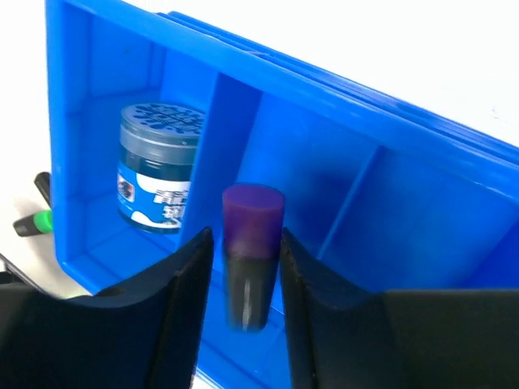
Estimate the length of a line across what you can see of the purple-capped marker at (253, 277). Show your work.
Real size ≈ 7.1 cm
Edge pixels: (253, 184), (253, 331)
Apparent size = 331 − 184 = 147 px
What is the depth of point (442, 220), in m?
0.182
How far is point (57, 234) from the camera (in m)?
0.232
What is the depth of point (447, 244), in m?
0.185
